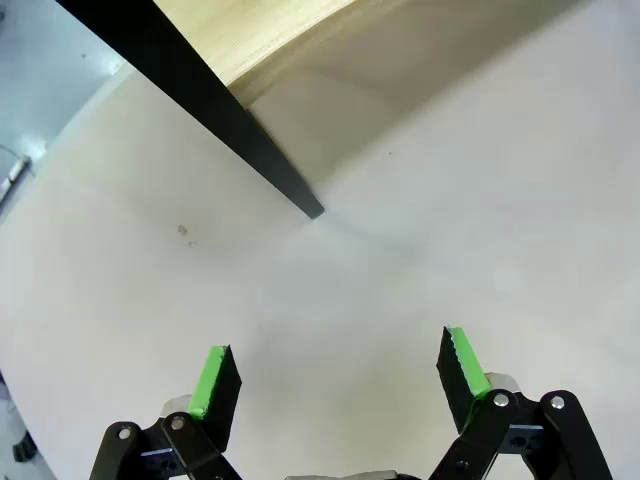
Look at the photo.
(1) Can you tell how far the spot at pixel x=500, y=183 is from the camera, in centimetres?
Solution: roughly 21.9 cm
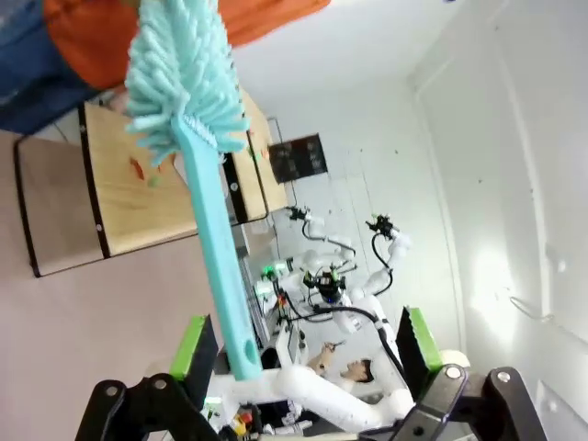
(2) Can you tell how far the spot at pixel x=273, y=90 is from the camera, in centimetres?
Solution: roughly 325.4 cm
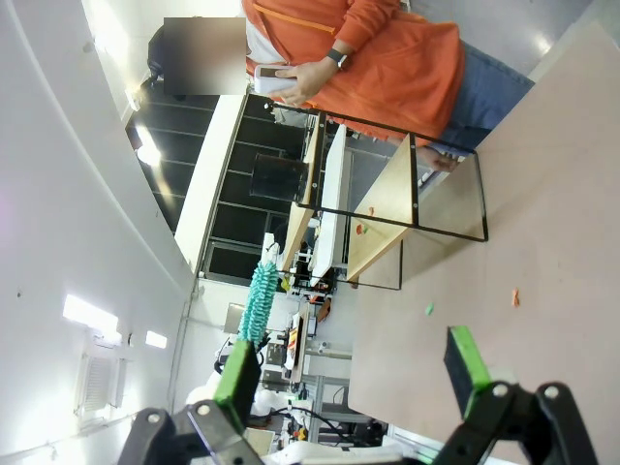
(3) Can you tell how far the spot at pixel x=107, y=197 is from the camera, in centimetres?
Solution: roughly 255.9 cm
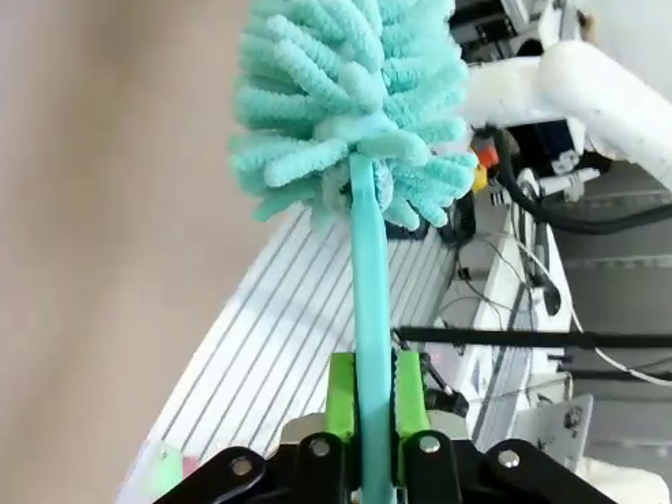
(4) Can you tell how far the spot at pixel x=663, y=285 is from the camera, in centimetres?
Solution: roughly 256.2 cm
